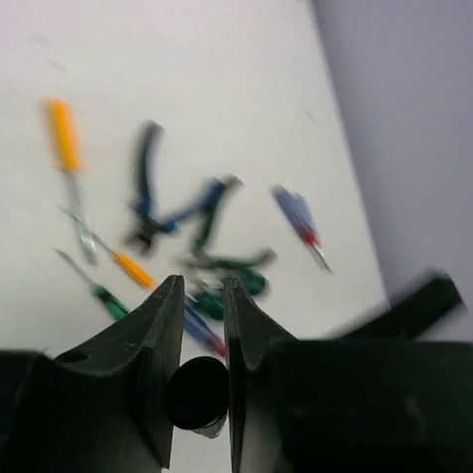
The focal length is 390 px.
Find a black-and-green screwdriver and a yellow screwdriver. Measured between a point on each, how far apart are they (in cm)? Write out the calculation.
Black-and-green screwdriver: pixel (108, 300), depth ≈ 36.5 cm
Yellow screwdriver: pixel (58, 107), depth ≈ 35.8 cm
Difference across the image ≈ 18.6 cm
Depth difference = 36.5 − 35.8 = 0.7 cm
Straight-line distance = √(difference across the image² + depth difference²) = √(18.6² + 0.7²) = 18.6 cm
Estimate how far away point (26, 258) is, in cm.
33.0
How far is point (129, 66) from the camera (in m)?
0.430
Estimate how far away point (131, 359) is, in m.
0.069
